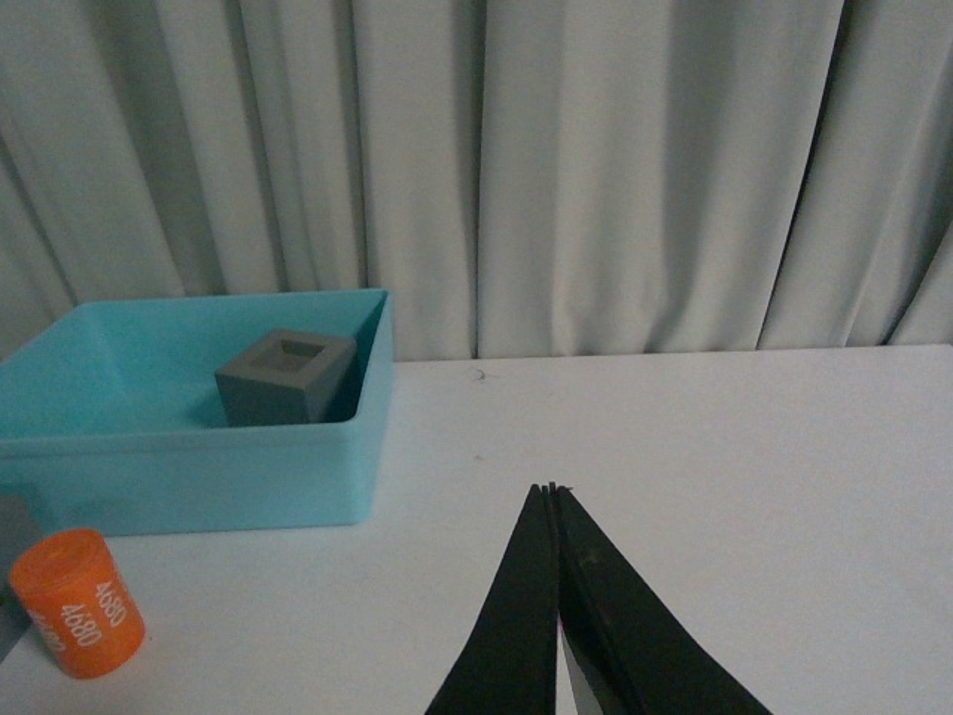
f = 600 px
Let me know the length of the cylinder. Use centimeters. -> 9.0 cm.
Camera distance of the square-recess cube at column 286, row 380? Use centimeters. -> 48.6 cm.
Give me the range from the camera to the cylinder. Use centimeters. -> 32.0 cm.
